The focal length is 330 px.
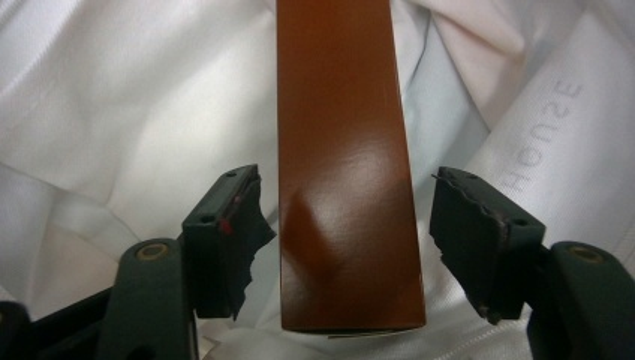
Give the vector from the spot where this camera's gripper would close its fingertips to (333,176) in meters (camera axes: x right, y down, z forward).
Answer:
(-0.004, -0.009, 0.006)

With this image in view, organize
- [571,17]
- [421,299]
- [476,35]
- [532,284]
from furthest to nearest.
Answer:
[476,35] → [571,17] → [421,299] → [532,284]

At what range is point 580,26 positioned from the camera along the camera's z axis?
0.464 ft

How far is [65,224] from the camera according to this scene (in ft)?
0.58

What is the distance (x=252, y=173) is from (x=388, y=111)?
56mm

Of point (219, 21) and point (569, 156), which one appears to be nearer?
point (569, 156)

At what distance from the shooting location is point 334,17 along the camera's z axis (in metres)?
0.13

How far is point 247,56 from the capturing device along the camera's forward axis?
0.20m

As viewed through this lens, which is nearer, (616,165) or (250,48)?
(616,165)

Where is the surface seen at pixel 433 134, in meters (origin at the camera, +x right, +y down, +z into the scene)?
(0.067, -0.027, 0.187)

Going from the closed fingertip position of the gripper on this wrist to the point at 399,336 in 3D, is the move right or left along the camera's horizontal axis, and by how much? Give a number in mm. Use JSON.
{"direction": "right", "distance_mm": 24}

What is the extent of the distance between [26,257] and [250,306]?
0.10 metres

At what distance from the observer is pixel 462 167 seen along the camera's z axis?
7.15 inches

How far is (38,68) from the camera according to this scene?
131 millimetres

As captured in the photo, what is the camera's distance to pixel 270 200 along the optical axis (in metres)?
0.19

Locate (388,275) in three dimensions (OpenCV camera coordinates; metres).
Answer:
(0.024, 0.032, 0.108)

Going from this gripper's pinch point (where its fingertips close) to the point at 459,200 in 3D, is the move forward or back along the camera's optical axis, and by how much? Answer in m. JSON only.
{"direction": "back", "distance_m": 0.029}

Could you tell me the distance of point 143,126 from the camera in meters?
0.18

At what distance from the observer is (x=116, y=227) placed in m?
0.19

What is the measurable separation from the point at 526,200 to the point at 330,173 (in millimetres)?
85

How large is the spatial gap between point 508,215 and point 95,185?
0.614ft

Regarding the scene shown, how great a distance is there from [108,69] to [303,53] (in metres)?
0.10

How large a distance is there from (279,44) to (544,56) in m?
0.13

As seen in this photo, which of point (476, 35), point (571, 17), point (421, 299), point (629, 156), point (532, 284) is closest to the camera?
point (532, 284)

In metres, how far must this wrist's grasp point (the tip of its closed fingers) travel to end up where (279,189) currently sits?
0.03

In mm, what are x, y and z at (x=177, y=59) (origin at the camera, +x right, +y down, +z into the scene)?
(-77, -67, 179)

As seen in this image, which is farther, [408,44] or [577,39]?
[408,44]
